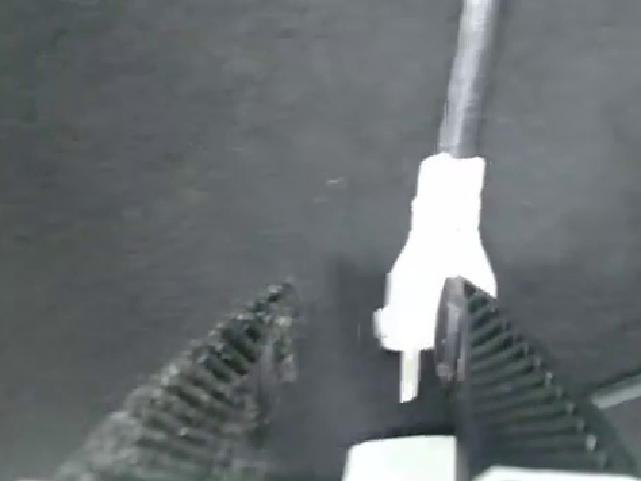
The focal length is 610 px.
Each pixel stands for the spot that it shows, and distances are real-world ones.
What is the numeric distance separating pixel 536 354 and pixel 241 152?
0.067 metres

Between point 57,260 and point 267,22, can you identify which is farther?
point 57,260

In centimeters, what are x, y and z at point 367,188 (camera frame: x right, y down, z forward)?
(1.0, -1.1, 12.4)

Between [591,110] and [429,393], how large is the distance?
7.1 centimetres

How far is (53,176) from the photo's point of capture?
0.129m

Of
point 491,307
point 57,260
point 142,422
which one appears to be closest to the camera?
point 142,422

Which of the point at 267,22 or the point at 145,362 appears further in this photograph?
the point at 145,362

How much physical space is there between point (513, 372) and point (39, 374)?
107 millimetres

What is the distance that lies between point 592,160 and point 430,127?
0.107 feet

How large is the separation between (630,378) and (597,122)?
5.9 cm

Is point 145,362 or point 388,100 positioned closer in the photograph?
point 388,100

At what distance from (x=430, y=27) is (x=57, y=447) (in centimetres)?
12.9

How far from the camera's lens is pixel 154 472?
0.085 metres

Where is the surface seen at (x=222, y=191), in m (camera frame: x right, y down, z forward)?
(-0.020, -0.010, 0.127)

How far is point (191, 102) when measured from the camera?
12.1cm

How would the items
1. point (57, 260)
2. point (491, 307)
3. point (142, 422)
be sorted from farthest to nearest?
1. point (57, 260)
2. point (491, 307)
3. point (142, 422)

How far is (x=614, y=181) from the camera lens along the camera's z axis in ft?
0.392

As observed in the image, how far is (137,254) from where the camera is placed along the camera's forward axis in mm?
134

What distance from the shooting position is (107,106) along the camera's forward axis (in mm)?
123

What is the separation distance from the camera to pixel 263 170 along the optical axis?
12.5 centimetres

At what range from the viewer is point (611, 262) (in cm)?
12.6

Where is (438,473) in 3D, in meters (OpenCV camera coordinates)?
(0.026, 0.052, 0.138)

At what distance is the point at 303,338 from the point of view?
13.8cm
